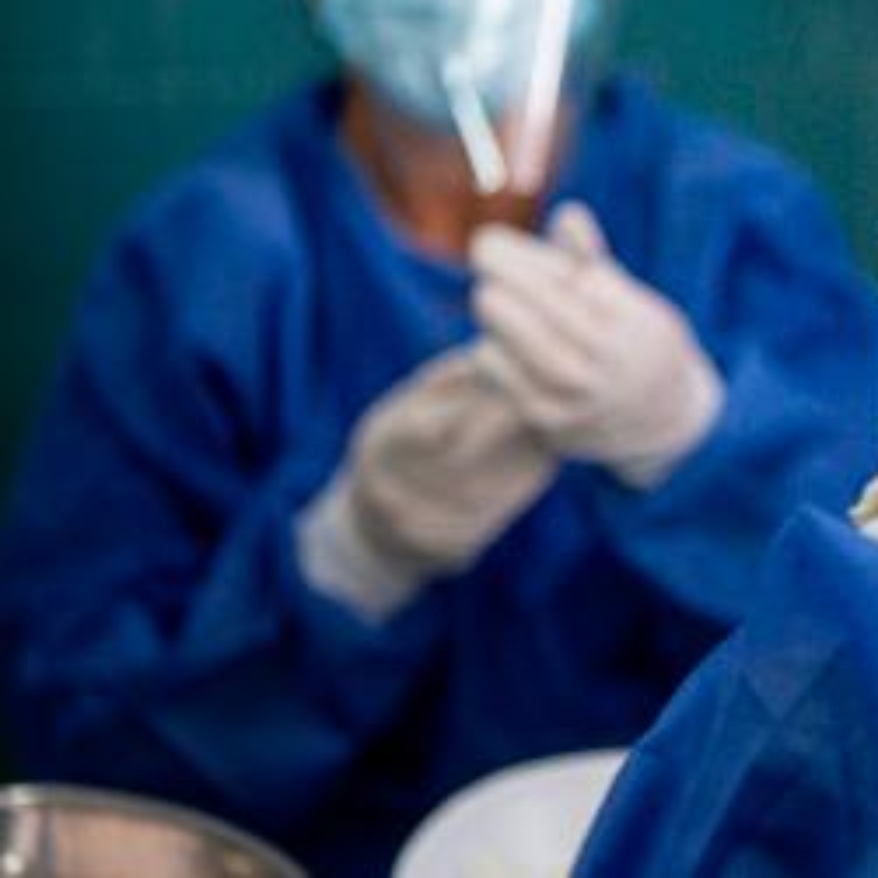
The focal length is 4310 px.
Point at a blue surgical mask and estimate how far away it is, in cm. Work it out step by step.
Pixel: (445, 5)
Edges: (316, 1), (599, 8)
Span in pixels = √((599 − 316)² + (8 − 1)²) = 283 px
True span ≈ 14.0 cm
Depth = focal length × true span ÷ span in pixels = 4310 × 14.0 ÷ 283 = 213.2 cm
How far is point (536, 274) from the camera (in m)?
2.04
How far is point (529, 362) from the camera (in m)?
2.02
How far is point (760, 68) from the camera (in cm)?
269.1
